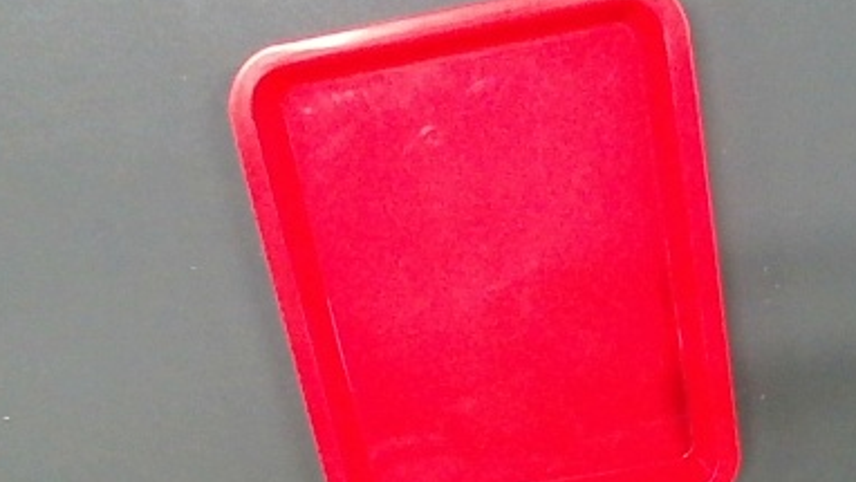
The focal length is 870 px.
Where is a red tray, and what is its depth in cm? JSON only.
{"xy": [478, 178], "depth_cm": 53.2}
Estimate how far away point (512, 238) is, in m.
0.542
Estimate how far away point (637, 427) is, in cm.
57.8
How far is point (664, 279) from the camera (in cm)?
54.9
